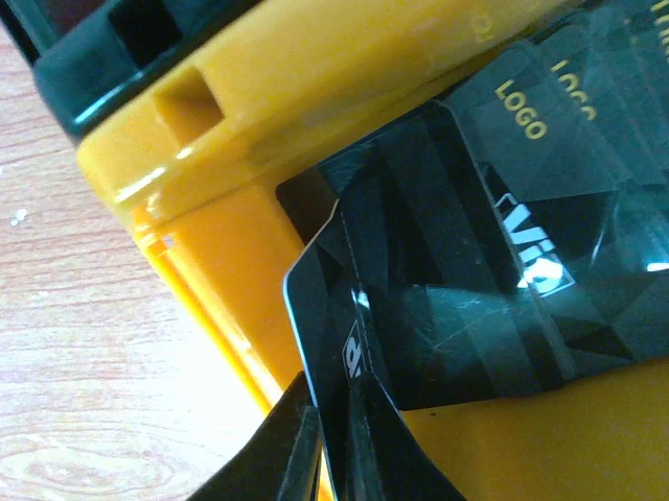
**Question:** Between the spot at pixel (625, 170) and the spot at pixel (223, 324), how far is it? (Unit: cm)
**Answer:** Around 9.9 cm, point to point.

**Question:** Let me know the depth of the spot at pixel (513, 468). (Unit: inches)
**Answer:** Somewhere near 4.1 in.

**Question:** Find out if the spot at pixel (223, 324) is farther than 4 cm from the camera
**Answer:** yes

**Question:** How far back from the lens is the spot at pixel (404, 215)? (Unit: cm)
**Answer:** 10.9 cm from the camera.

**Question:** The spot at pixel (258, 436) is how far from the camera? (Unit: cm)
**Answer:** Close to 6.2 cm.

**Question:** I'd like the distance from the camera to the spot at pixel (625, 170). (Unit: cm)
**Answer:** It's 9.5 cm away.

